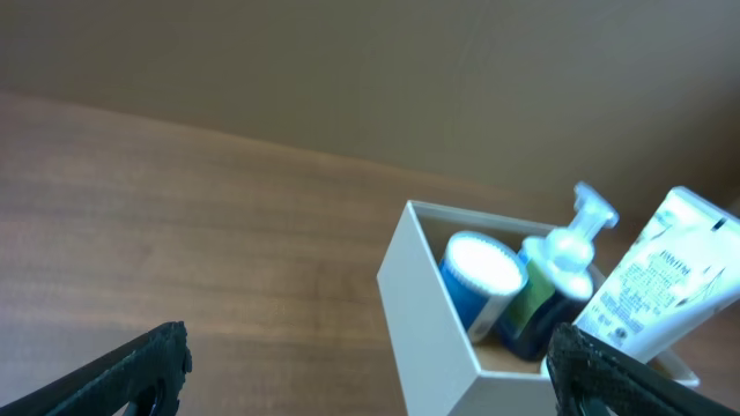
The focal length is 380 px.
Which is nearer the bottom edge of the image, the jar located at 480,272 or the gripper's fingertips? The gripper's fingertips
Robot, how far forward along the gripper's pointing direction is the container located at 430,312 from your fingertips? Roughly 6.0 in
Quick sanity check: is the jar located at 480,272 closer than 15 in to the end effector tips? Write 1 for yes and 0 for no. 1
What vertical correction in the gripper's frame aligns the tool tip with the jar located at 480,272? Down: 5.2 in
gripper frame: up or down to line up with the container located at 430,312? Down
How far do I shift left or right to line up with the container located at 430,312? Right: 1.8 in
